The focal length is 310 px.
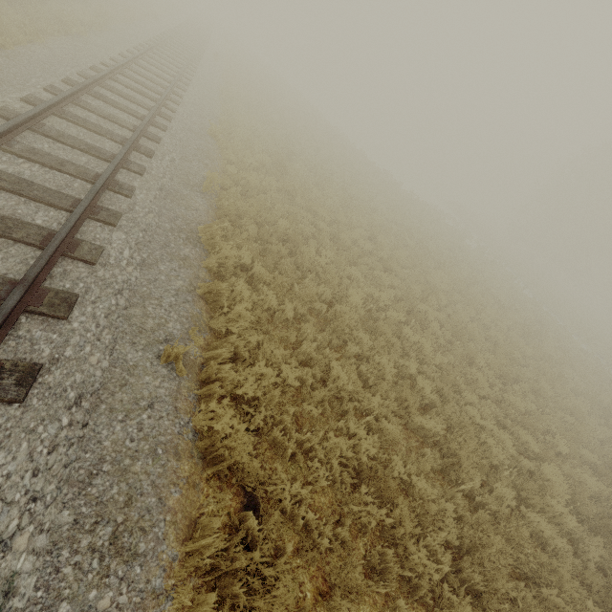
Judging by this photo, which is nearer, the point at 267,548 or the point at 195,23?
the point at 267,548

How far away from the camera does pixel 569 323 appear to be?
25047 millimetres

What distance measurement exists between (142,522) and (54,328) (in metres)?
2.33

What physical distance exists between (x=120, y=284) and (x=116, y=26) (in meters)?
18.8

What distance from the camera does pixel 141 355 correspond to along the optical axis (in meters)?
4.00

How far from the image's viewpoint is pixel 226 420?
12.7 ft

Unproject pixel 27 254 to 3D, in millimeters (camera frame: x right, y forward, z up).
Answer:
(-3633, 3988, 667)

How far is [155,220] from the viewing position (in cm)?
606

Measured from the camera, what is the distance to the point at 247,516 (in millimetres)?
3711

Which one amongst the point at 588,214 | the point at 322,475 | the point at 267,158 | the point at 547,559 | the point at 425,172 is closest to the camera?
the point at 322,475

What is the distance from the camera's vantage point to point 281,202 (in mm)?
10719

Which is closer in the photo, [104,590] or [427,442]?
[104,590]

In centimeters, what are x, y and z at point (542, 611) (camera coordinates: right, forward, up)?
(379, 490, -489)

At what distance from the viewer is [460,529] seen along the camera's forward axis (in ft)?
16.7

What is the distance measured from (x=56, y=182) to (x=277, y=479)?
5.98 metres

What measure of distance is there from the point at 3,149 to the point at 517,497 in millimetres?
11547

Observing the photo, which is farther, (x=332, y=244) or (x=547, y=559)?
(x=332, y=244)

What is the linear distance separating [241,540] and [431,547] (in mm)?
3107

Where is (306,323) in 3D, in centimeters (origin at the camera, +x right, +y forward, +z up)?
(1, 664, -38)

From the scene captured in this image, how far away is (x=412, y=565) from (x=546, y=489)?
465 centimetres

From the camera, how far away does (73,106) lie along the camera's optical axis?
7.23m

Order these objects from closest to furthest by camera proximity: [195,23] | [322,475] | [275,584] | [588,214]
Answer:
1. [275,584]
2. [322,475]
3. [195,23]
4. [588,214]
